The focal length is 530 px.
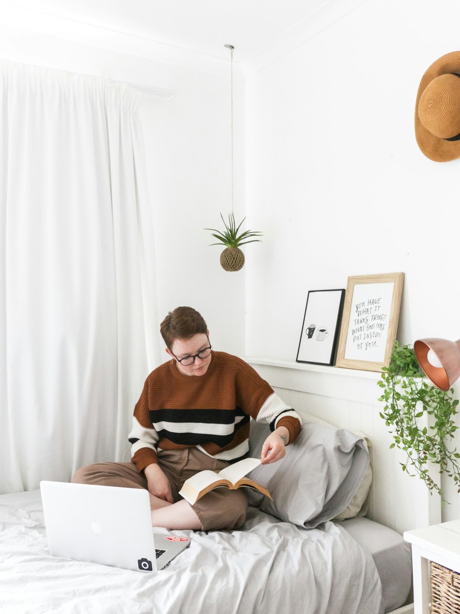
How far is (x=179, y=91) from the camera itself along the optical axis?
270 centimetres

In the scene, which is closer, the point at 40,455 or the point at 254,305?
the point at 40,455

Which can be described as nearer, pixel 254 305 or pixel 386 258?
pixel 386 258

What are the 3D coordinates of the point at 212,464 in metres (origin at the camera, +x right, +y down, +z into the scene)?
(-0.07, 0.60, 2.00)

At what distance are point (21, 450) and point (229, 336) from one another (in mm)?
1153

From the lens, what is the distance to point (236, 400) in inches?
81.5

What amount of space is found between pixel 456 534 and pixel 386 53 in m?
1.68

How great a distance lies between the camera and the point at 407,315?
6.28 ft

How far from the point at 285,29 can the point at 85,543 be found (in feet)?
7.47

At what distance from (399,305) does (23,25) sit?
6.47ft

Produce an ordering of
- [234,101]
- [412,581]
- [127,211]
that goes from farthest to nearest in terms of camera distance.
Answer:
[234,101] → [127,211] → [412,581]

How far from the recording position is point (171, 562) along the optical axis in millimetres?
1446

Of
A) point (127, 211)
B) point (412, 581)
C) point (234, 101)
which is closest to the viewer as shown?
point (412, 581)

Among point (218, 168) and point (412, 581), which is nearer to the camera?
point (412, 581)

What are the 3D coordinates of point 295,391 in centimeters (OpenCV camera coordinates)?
(28, 37, 232)

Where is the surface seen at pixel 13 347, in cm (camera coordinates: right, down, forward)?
(-89, 17, 217)

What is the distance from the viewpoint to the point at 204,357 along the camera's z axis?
1.97 m

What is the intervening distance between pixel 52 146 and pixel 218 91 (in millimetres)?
985

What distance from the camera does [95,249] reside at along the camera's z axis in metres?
2.33

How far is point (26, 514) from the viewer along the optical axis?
184 centimetres

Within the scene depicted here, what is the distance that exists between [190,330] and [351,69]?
126 cm

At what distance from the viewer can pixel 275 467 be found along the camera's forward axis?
6.36 ft

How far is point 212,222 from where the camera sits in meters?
2.78
